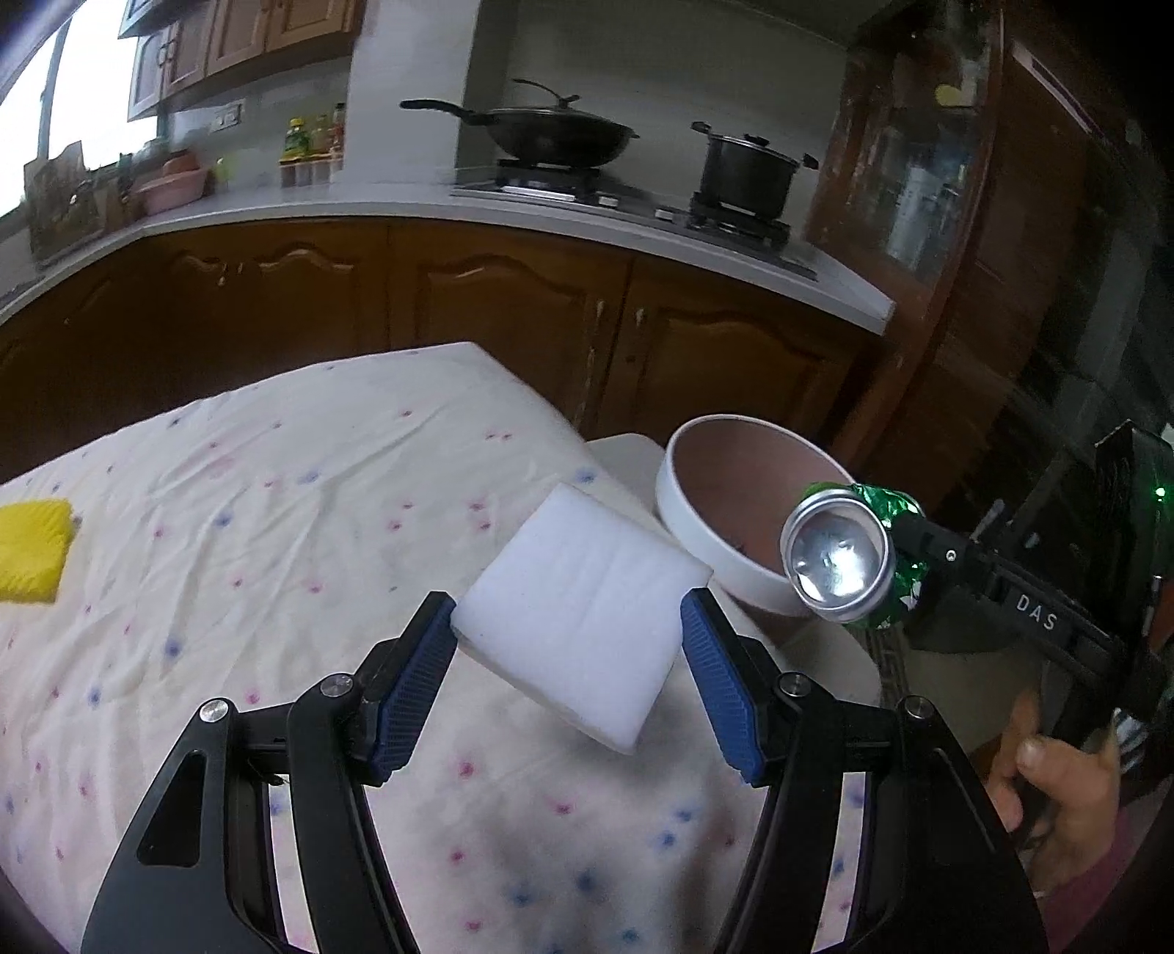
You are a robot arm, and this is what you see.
Q: Pushing the crushed green can near (844, 553) leftward: does that bring it nearer the image centre? Answer in JSON.
A: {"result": "yes"}
Q: If someone said the white foam block near (580, 612) is to the right of the crushed green can near (844, 553) in this photo, would they be right? Answer in JSON.
A: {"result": "no"}
